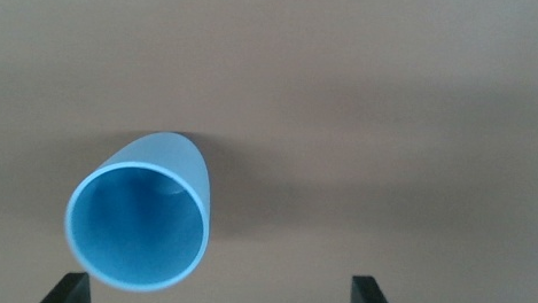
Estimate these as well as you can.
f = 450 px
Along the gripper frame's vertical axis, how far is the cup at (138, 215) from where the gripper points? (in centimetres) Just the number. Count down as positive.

2.0

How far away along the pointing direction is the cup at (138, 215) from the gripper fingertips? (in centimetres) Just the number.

14.5

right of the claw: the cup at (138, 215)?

no

